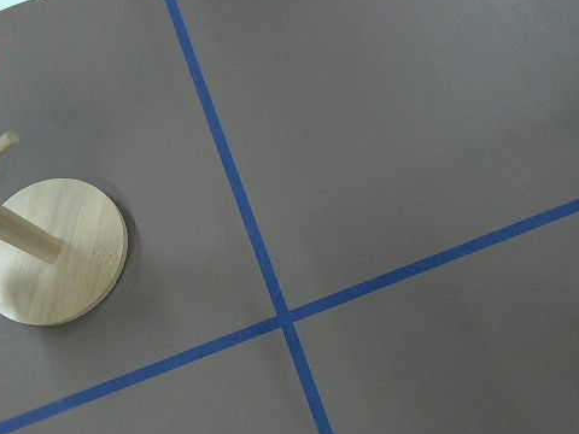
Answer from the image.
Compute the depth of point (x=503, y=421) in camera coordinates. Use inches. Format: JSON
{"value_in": 15.9}

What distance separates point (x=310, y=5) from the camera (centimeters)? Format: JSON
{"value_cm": 54.6}

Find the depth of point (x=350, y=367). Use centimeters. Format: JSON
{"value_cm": 43.0}

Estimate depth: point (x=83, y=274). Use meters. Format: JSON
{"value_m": 0.468}

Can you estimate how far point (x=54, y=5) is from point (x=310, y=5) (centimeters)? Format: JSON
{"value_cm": 25.6}

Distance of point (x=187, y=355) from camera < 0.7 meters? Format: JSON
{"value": true}

